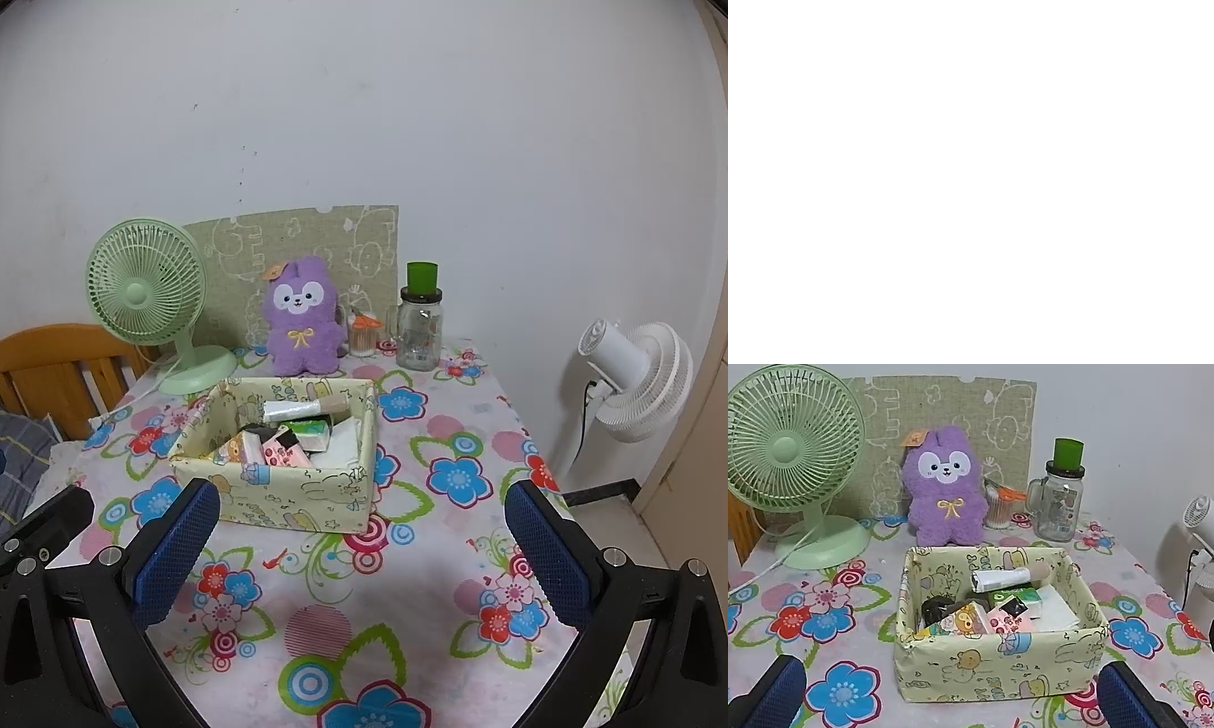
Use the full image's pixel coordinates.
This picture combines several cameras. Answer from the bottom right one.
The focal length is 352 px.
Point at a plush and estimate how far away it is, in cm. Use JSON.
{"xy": [944, 494], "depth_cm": 58.5}
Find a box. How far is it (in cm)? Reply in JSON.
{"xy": [991, 667], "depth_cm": 30.0}
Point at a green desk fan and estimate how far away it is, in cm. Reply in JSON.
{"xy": [789, 455], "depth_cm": 40.4}
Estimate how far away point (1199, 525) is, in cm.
65.8
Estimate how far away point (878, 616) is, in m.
0.455
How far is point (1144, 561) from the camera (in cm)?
88.8
